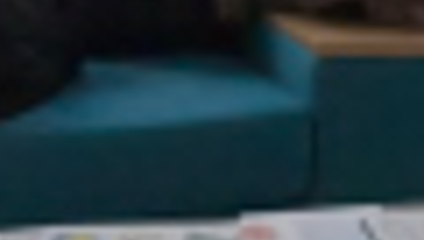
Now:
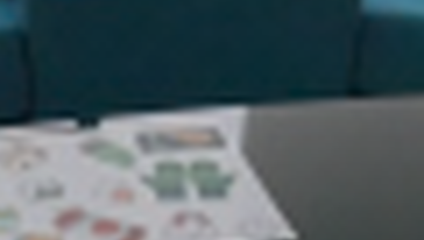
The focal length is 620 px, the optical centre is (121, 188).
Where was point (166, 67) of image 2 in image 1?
out of view
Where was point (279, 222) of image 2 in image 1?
out of view
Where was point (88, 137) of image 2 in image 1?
out of view
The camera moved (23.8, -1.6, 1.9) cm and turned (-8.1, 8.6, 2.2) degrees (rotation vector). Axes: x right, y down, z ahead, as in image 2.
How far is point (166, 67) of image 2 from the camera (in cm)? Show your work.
Same point in image 1: out of view, so can't triangulate
Depth by eye ~ 77.9 cm
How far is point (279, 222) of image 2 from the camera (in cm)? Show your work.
Same point in image 1: out of view, so can't triangulate
Depth by eye ~ 34.5 cm
